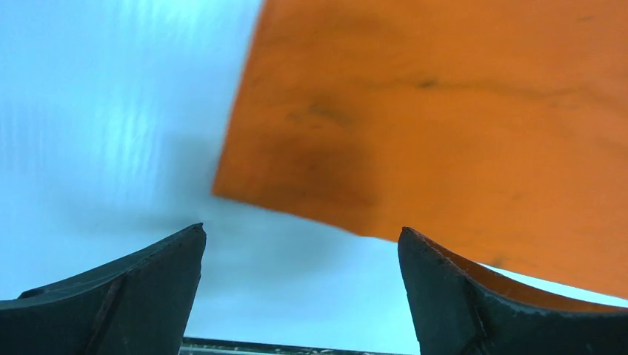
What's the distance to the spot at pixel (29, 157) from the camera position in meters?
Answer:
0.13
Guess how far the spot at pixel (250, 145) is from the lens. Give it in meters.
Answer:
0.14
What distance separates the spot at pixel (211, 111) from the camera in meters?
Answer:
0.13
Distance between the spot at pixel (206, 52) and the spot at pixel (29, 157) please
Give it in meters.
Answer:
0.08
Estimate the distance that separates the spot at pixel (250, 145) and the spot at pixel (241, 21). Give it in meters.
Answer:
0.05
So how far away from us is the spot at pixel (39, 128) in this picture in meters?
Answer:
0.12
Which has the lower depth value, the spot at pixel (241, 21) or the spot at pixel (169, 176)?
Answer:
spot at pixel (241, 21)
